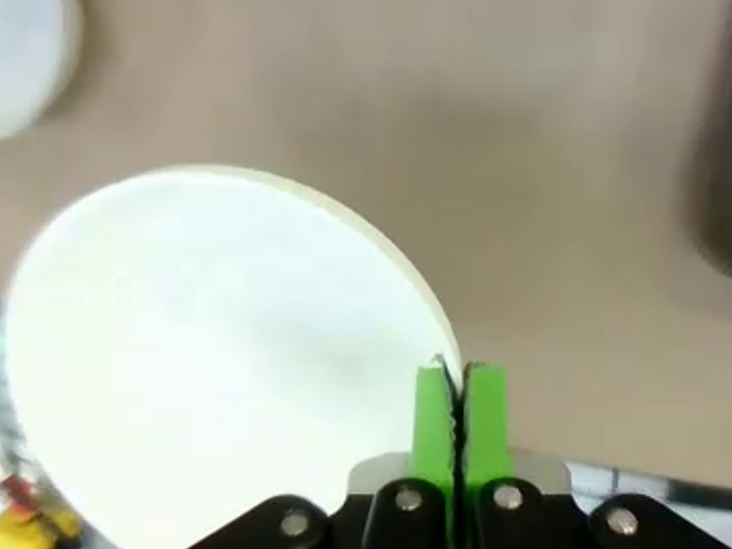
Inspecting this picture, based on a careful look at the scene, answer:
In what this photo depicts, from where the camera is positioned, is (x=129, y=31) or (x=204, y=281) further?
(x=129, y=31)

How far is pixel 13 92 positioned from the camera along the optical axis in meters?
0.375

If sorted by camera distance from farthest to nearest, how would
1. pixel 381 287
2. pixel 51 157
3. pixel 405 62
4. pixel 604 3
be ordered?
pixel 51 157, pixel 405 62, pixel 604 3, pixel 381 287

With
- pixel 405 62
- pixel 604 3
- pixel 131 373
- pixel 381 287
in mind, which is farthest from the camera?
pixel 405 62

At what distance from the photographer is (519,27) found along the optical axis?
0.316 m

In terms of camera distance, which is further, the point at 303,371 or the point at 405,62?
the point at 405,62

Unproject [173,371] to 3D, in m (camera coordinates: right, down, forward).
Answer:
(-0.048, 0.025, 0.181)

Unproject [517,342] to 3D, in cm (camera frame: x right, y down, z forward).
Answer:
(7.7, 3.6, 37.2)

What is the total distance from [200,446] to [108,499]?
0.029m

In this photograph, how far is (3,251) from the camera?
438 mm

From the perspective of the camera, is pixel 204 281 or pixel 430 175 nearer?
pixel 204 281

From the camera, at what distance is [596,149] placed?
327 mm

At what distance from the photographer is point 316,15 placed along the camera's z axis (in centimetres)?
33.7

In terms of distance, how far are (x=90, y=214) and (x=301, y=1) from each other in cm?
21.3

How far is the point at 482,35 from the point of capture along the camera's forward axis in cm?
32.1

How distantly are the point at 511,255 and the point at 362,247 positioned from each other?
21.5 cm

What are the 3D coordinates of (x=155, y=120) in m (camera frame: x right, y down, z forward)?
(-0.114, -0.080, 0.379)

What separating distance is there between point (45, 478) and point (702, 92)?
0.705 m

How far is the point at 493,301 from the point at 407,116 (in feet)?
0.334

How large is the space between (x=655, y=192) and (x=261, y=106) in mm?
198

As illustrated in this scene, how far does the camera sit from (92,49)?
1.226 feet

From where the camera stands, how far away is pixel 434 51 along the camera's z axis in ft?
1.080

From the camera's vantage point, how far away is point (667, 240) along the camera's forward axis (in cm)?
33.4
